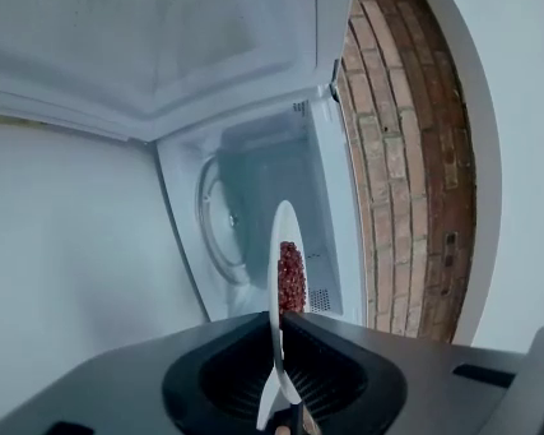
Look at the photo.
which of the point at 199,290 and the point at 428,165 does the camera see from farther away
Answer in a sentence.
Answer:
The more distant is the point at 428,165.
So how far away from us is the round turntable at 215,220 in this picture? Tell me briefly.
Answer:
30.7 centimetres.
From the camera, how far is the point at 240,115? Tell me briefly.
Answer:
About 21.0 centimetres from the camera.
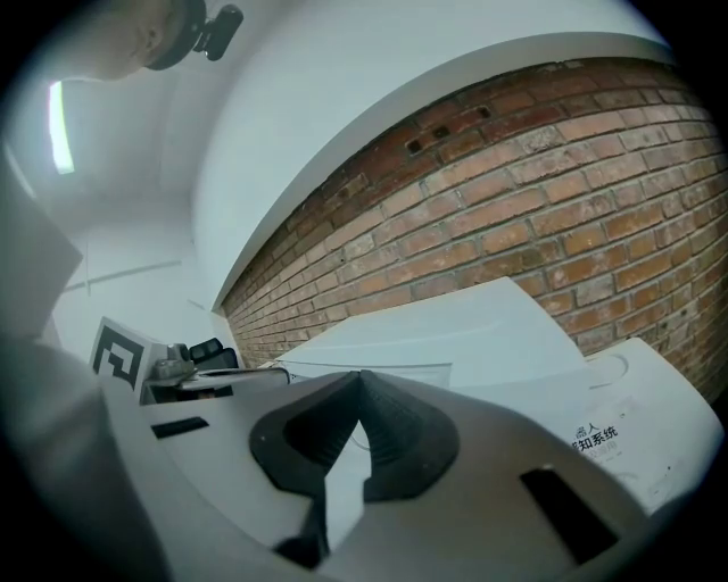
which of the point at 371,182 and the point at 430,183 does the camera see from farther away
Answer in a sentence.
Answer:
The more distant is the point at 371,182.
So how far away from us is the point at 345,269 in this picture? Tell me briefly.
Answer:
55.7 centimetres.
From the camera, how far is the point at 365,192? Tell me briefly.
Answer:
About 45.6 centimetres from the camera.
